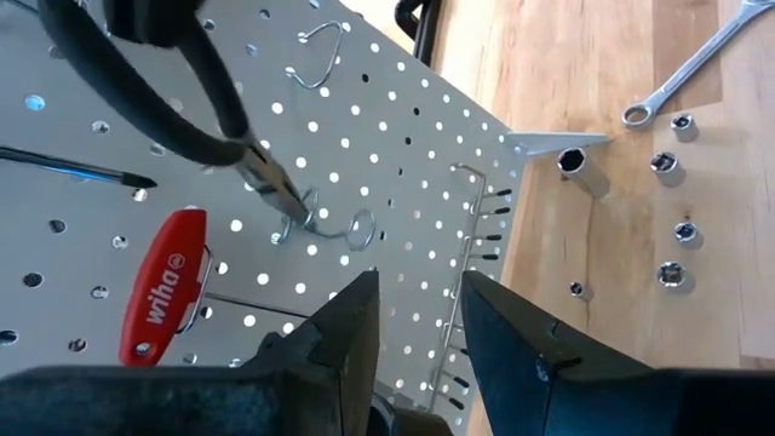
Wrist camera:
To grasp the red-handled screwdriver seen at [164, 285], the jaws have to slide left.
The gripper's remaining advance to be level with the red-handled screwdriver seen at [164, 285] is 6.1 cm.
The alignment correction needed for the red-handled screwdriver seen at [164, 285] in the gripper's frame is 11.4 cm to the left and 3.3 cm down.
